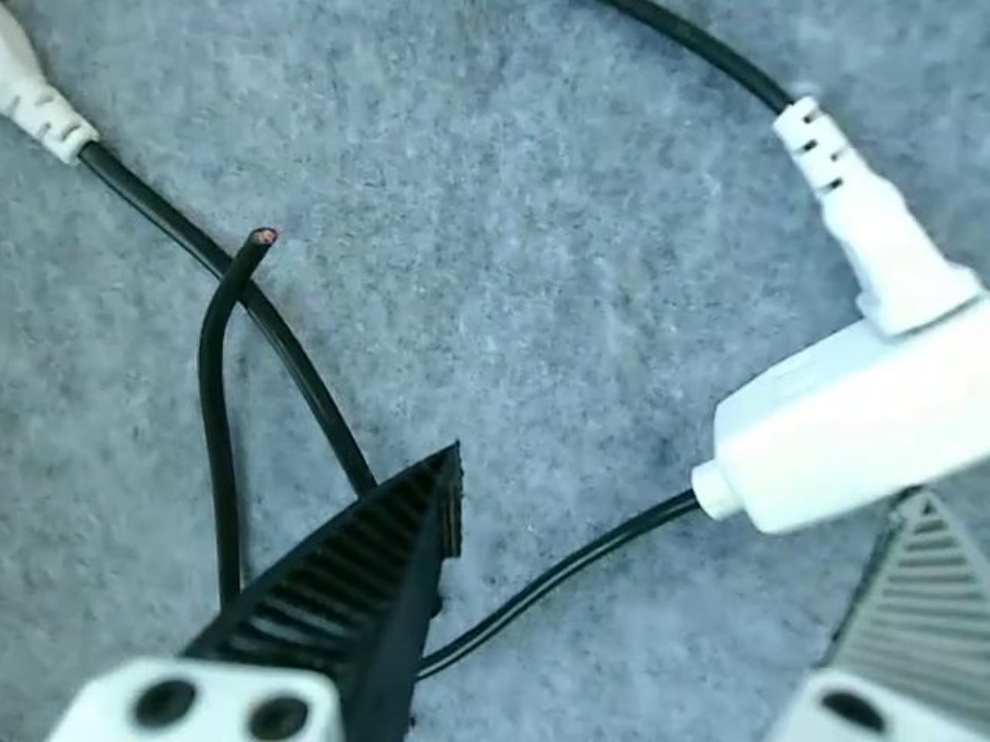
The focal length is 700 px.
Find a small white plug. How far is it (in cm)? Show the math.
Location: (913, 286)
Edge pixels: (784, 146), (941, 318)
Size in pixels = √((941 − 784)² + (318 − 146)²) = 233 px
Physical size ≈ 3.7 cm
Depth = focal length × physical size ÷ size in pixels = 700 × 3.7 ÷ 233 = 11.1 cm
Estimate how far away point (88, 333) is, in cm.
16.5
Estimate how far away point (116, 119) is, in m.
0.14
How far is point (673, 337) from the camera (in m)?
0.14
